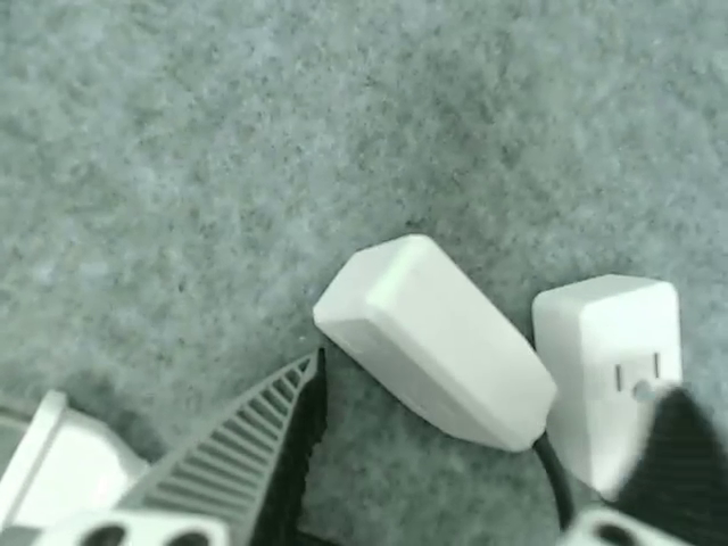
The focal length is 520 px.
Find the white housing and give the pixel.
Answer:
(438, 341)

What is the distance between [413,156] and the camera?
0.452 ft

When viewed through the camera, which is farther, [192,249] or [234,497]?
[192,249]

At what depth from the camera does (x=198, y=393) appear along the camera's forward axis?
0.433 ft

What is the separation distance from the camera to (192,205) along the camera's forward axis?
0.407ft

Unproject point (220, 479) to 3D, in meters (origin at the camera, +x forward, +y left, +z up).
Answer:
(0.084, 0.022, -0.034)

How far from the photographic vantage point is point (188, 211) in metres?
0.124

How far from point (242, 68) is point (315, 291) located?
2.25 inches

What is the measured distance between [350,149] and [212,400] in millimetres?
74

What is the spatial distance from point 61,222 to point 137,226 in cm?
1.6

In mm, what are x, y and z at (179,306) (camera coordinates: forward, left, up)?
(127, 43, -9)

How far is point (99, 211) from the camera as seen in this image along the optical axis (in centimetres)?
11.9

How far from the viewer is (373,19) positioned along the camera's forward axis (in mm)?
128

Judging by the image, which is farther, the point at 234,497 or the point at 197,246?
the point at 197,246

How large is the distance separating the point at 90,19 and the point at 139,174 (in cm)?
3.4

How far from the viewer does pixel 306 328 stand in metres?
0.136

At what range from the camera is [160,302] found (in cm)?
12.5
